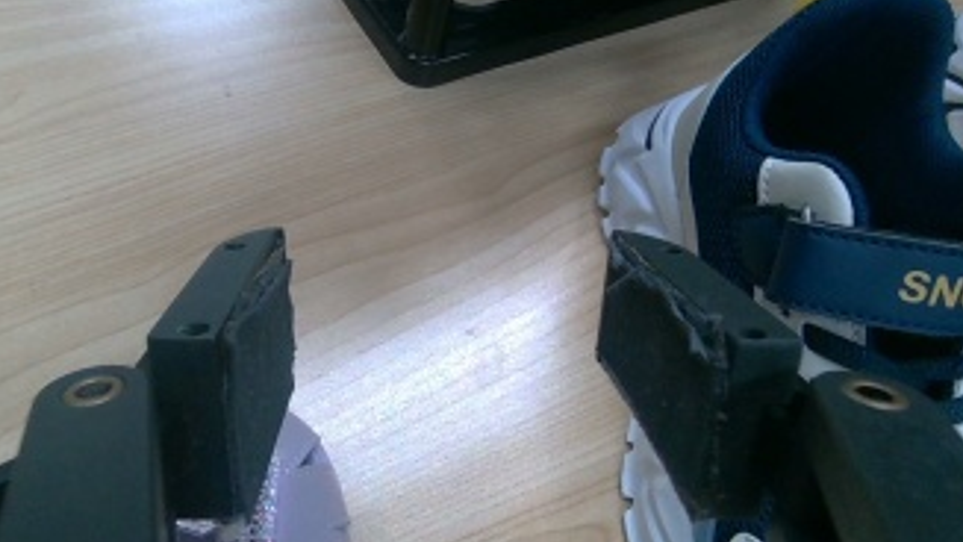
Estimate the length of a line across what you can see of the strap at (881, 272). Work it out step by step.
True size ≈ 2.1 cm
Endpoints: (873, 326), (887, 232)
Apparent size = √((887 − 873)² + (326 − 232)²) = 95 px
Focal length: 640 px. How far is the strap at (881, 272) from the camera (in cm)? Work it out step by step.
Distance = focal length × true size / apparent size = 640 × 2.1 / 95 = 14.1 cm
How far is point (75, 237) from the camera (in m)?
0.21
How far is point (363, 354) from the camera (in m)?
0.21
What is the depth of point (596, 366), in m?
0.22
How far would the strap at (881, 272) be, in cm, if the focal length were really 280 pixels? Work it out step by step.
Distance = focal length × true size / apparent size = 280 × 2.1 / 95 = 6.2 cm
